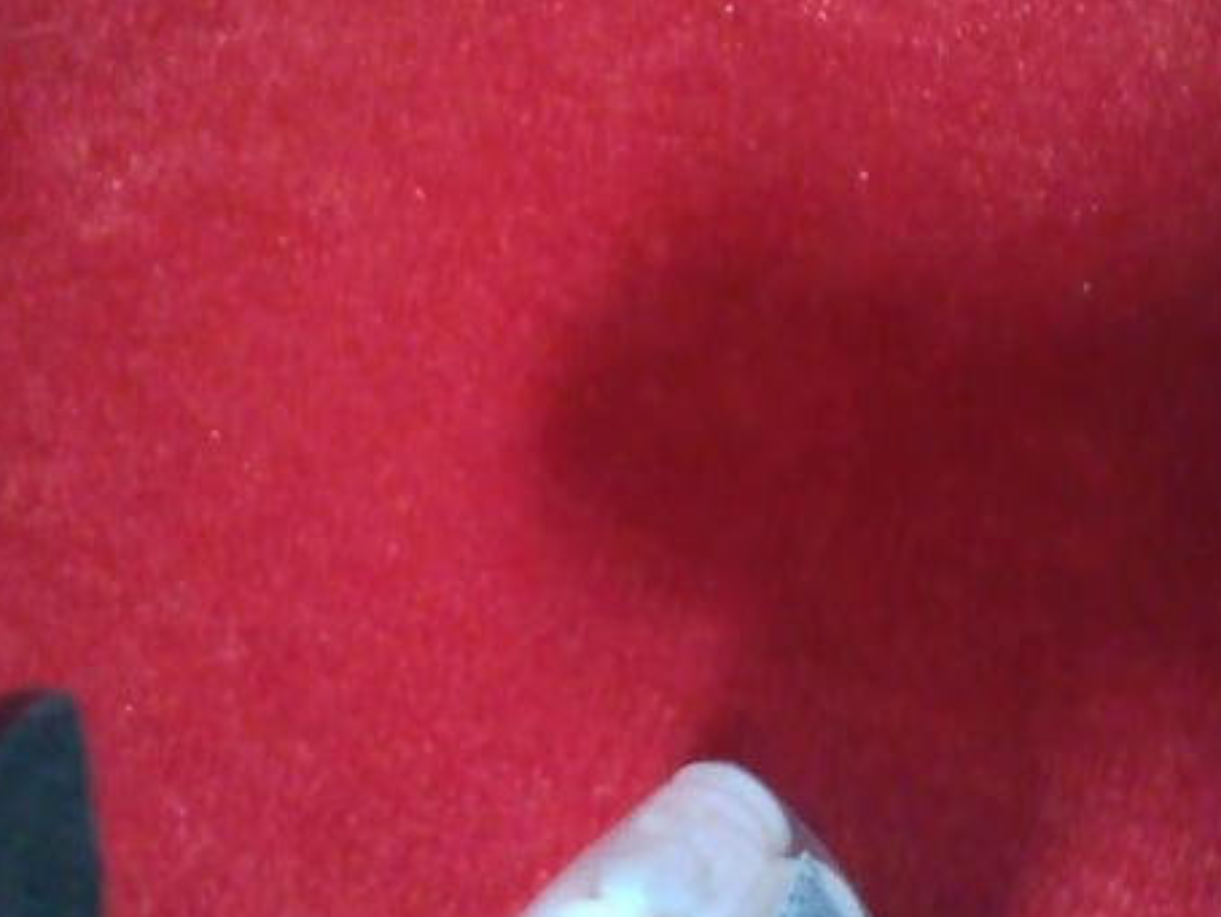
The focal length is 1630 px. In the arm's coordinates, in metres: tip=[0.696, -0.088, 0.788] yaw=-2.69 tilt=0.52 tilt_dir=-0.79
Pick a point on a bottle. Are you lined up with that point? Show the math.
Bottle: pixel (689, 915)
Where the gripper would land: (794, 713)
Gap right in the picture ≈ -0.003 m
Gap up in the picture ≈ -0.009 m
Picture right, in the arm's axes = (cos(yaw), sin(yaw)) = (cos(-2.69), sin(-2.69)) = (-0.900, -0.436)
Picture up, in the arm's axes = (-sin(yaw), cos(yaw)) = (0.436, -0.900)
Move = gap right × picture right + gap up × picture up = -0.003 × (-0.900, -0.436) + (-0.009) × (0.436, -0.900) = (-0.001, 0.009) m
New position = tip + move = (0.696, -0.088) + (-0.001, 0.009) = (0.695, -0.079) m
Distance to move = √((-0.001)² + 0.009²) = 0.009 m
Lined up (within 0.02 m)? 0.009 < 0.02, so yes
